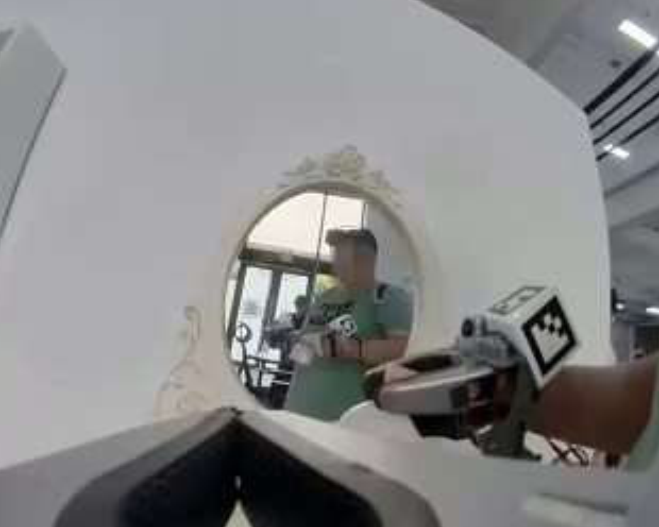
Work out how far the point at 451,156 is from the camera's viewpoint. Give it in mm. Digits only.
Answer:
922
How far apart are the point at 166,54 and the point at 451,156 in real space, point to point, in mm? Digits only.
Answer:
954
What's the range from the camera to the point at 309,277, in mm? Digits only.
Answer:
810
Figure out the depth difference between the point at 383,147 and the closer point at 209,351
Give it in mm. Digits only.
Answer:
215
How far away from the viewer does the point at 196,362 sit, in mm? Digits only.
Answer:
672
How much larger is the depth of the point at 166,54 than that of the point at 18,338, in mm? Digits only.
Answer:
232
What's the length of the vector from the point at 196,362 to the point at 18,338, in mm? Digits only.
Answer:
574
